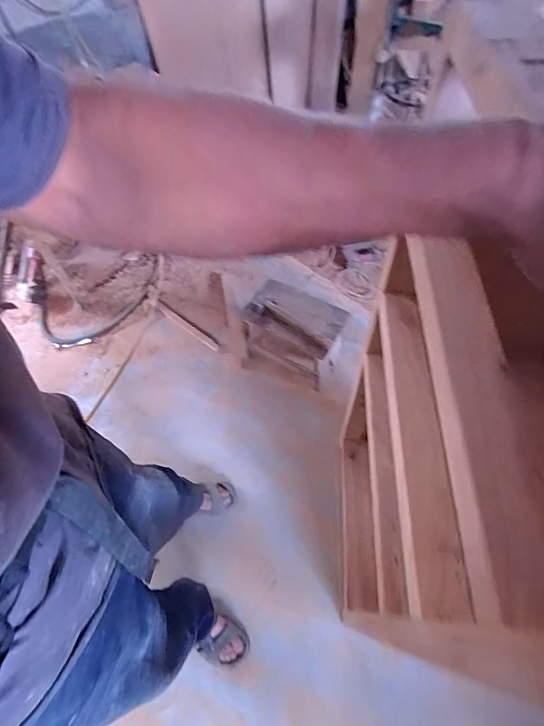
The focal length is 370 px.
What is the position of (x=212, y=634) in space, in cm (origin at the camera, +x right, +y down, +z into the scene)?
(-16.8, 76.9, 105.0)

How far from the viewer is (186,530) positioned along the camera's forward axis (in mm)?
1256

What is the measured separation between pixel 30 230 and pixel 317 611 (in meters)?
1.775

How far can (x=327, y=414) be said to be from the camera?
141.9cm

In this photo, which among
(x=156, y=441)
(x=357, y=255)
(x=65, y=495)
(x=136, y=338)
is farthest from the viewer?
(x=357, y=255)

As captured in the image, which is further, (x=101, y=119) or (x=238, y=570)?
(x=238, y=570)

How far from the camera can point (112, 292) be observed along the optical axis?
1.834 meters

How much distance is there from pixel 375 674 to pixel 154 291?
1.671 metres

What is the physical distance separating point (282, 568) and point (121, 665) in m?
0.754

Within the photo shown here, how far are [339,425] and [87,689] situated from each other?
3.478ft

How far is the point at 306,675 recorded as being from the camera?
102.2cm

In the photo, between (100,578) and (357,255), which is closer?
(100,578)

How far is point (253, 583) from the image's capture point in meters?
1.172

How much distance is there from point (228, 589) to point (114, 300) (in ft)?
4.475

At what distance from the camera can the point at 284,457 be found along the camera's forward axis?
1393 millimetres

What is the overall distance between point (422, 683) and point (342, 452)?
0.648 meters

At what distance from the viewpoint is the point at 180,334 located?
1.682 meters

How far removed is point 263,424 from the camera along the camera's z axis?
1459 mm

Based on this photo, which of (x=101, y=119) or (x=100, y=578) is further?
(x=100, y=578)

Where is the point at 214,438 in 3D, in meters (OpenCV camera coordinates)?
(-0.225, 0.294, 1.449)

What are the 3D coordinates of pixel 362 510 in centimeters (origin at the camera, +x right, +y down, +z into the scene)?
(29.6, 47.9, 120.9)

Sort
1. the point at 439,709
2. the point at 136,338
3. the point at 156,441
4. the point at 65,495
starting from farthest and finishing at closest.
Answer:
the point at 136,338 → the point at 156,441 → the point at 439,709 → the point at 65,495

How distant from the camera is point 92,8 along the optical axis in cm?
186.5
